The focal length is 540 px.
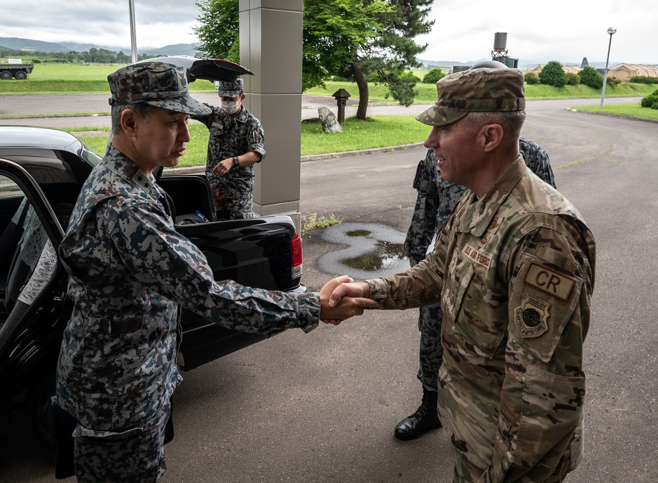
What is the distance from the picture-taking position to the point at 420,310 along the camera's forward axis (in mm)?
3662

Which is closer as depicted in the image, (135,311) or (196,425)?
(135,311)

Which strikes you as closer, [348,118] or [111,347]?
[111,347]

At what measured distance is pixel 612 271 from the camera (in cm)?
687

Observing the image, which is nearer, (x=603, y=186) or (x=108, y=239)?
(x=108, y=239)

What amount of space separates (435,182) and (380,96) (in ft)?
128

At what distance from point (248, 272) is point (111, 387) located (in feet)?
5.57

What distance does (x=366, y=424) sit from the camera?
3730mm

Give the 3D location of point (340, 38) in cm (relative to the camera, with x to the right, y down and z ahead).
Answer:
(41, -731, 1950)

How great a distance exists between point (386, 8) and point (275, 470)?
21125 mm

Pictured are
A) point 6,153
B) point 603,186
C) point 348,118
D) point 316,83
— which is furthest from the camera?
point 348,118

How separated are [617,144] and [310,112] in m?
13.7

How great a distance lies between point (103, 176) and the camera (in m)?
1.96

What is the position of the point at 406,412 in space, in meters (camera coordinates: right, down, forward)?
(0.56, 1.22, 3.86)

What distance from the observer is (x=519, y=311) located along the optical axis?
1.64m

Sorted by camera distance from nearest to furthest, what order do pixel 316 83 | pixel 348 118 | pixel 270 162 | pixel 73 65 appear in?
pixel 270 162
pixel 316 83
pixel 348 118
pixel 73 65

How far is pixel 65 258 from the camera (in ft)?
6.32

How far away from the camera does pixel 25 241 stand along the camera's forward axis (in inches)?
135

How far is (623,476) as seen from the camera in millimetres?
3293

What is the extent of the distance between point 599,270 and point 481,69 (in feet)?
18.7

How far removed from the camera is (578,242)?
5.40 ft

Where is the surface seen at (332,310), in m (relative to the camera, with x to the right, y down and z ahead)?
(0.02, 0.30, 2.35)

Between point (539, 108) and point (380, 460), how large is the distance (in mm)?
35250
